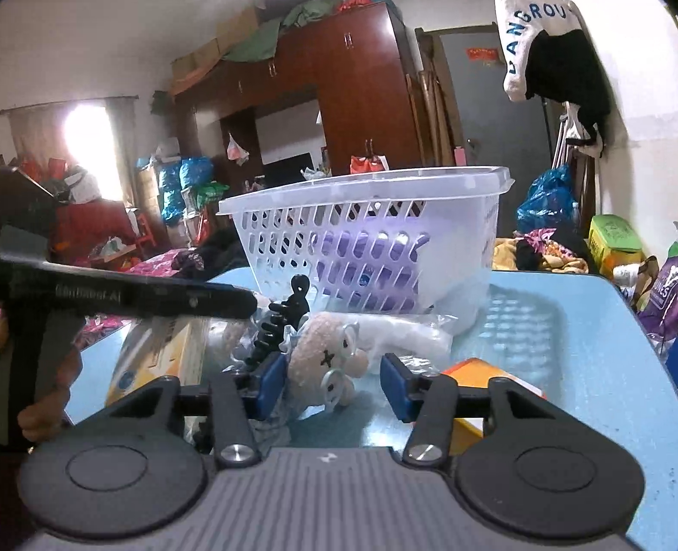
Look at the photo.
Which is farther from the spot the photo was taken from, the spot at pixel <393, 57> or the spot at pixel <278, 54>? -> The spot at pixel <278, 54> is deeper.
How far is the spot at pixel <70, 301> from where the picture was taken? -> Around 0.10 m.
Please determine how far apart the spot at pixel <70, 301> and the spot at pixel <238, 250> are. -> Roughly 1.32 m in a straight line.
Which is at a greater distance from the camera, the spot at pixel <149, 95> or the spot at pixel <391, 218>? -> The spot at pixel <149, 95> is farther.
Which is farther away in this picture, the spot at pixel <238, 250> or the spot at pixel <325, 36>? -> The spot at pixel <325, 36>, I'd say.
